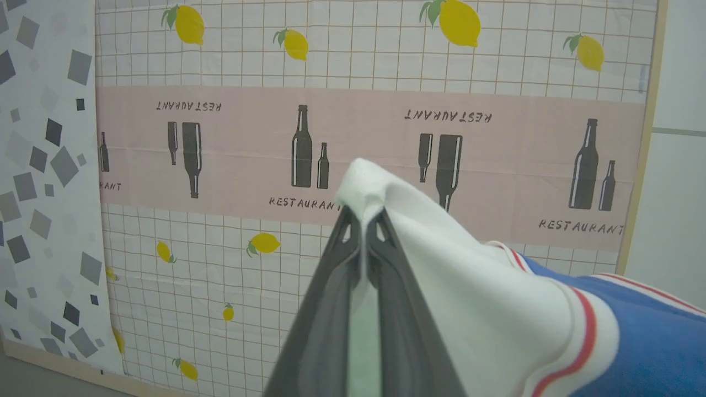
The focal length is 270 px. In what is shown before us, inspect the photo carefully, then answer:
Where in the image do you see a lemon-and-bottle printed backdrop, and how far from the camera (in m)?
(331,138), 0.586 m

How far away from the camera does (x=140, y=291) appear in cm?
70.7

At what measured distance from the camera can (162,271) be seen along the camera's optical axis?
68.6 centimetres

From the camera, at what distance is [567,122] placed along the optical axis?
1.741 feet

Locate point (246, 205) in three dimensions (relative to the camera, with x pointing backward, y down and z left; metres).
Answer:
(-0.630, 0.042, 0.252)

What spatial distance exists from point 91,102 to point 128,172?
0.19 m

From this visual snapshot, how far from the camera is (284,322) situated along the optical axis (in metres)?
0.66

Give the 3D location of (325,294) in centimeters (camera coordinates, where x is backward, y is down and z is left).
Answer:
(-6.5, 2.6, 0.7)

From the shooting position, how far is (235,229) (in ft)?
2.10

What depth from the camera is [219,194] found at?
635mm

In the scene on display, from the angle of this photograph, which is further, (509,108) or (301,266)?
(301,266)

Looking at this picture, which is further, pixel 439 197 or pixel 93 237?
pixel 93 237

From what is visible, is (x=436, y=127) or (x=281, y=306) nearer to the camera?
(x=436, y=127)

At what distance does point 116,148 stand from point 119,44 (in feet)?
0.81

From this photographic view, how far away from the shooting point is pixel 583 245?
54.9cm

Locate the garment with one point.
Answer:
(485, 286)

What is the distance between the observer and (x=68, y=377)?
803 millimetres

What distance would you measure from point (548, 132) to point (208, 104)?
0.73m

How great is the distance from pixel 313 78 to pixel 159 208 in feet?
1.64
